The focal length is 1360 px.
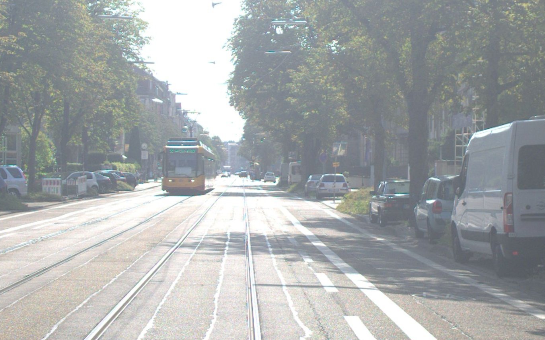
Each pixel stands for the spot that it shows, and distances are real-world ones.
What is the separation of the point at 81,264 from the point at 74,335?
891 centimetres

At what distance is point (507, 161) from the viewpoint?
2195 cm

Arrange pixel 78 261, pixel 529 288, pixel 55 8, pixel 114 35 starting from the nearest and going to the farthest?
pixel 529 288, pixel 78 261, pixel 55 8, pixel 114 35

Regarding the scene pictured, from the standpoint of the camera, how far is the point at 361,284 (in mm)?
18196

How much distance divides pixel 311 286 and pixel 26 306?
176 inches

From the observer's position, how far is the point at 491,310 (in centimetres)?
1571

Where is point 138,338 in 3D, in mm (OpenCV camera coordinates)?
(-1203, 1505, 12209)

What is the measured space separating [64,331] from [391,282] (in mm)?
7446

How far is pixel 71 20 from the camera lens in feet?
199

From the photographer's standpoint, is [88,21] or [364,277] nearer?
[364,277]

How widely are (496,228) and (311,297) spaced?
7.17m

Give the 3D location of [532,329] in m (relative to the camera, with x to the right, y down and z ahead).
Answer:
(2.60, 1.59, 13.65)

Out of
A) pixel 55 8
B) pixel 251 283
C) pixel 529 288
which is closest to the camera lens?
pixel 251 283

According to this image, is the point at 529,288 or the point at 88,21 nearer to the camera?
the point at 529,288

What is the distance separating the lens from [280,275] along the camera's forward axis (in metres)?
19.6

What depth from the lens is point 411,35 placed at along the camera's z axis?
34550mm

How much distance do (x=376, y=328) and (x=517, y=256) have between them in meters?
8.52

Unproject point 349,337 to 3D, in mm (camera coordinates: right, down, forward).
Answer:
(697, 1508, 12347)

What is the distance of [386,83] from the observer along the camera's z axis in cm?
4301

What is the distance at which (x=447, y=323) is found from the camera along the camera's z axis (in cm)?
1394

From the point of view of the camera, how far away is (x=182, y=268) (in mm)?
20722

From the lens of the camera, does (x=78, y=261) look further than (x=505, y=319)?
Yes

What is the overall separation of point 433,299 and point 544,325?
249cm
